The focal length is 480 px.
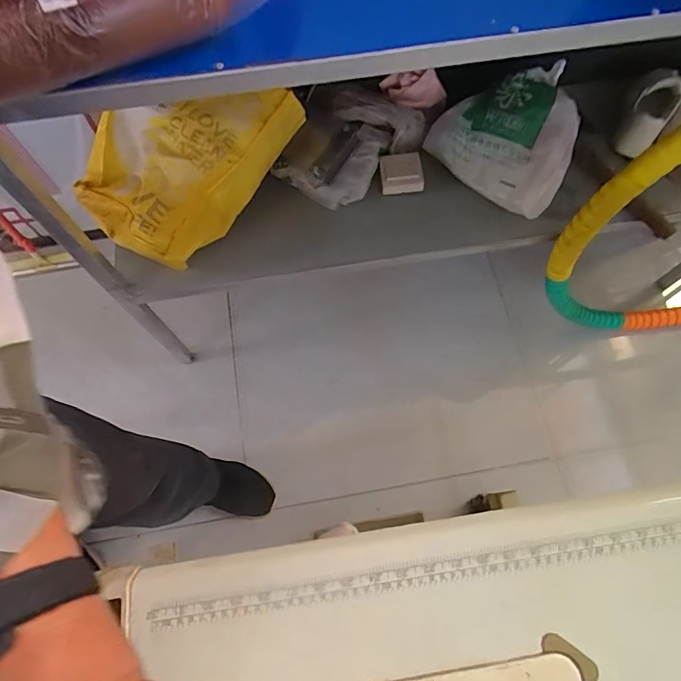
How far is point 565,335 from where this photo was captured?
56.75 inches

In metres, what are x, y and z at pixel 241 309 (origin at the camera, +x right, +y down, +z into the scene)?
(-0.281, -0.088, 1.346)

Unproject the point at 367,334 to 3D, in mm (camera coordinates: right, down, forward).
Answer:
(81, -19, 1419)

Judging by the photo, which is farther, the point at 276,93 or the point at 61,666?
the point at 276,93

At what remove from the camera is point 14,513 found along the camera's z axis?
25.0 centimetres

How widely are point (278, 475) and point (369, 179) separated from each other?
106.8cm

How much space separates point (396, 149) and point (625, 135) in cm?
49.7

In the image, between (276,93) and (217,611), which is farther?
(276,93)

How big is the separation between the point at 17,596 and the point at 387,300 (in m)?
1.158

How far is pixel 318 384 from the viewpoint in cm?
150.5

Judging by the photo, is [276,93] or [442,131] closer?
[276,93]

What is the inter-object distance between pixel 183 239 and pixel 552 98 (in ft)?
2.483

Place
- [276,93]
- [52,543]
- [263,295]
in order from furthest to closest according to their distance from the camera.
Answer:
[263,295], [276,93], [52,543]

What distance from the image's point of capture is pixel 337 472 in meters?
1.652

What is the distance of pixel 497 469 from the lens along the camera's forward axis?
1.290m

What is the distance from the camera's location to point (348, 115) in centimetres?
105.2

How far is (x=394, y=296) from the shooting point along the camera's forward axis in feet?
4.312

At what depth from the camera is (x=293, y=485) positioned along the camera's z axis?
166.3 centimetres

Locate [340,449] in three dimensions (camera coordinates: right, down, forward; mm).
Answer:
(1, 371, 1615)

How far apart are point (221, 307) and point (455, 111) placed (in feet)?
2.555

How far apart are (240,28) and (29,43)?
0.679 ft

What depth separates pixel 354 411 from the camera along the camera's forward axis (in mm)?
1595

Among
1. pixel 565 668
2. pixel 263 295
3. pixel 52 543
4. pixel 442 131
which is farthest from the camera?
pixel 263 295
